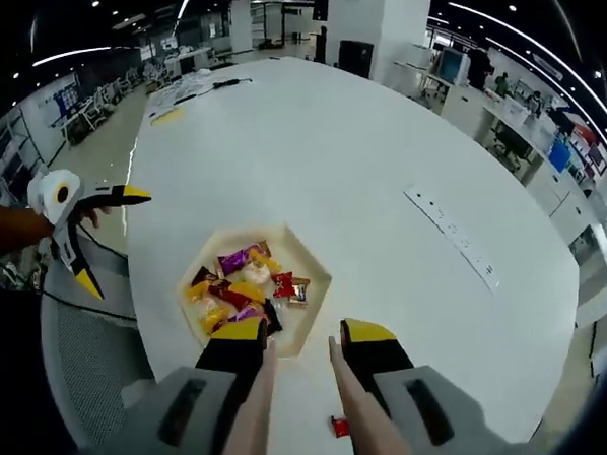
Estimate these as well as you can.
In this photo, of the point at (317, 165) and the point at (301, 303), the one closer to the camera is the point at (301, 303).
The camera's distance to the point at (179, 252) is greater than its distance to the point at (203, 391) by 11 inches.
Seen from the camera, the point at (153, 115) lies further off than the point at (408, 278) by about 16 inches.
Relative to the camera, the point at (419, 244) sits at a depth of 14 inches.
